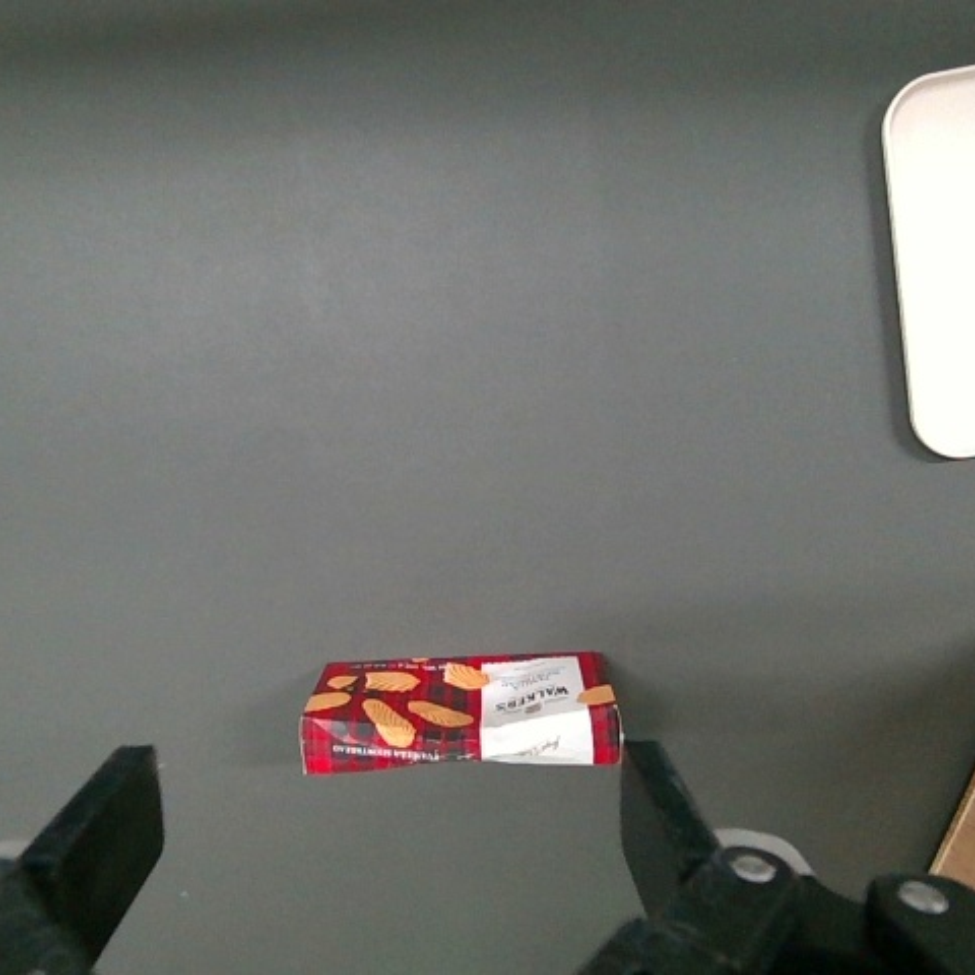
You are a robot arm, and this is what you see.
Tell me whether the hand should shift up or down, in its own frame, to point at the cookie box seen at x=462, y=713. Down.
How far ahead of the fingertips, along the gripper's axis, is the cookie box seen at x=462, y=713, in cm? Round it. 35 cm.
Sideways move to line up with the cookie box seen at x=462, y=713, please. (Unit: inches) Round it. Right 1 in.
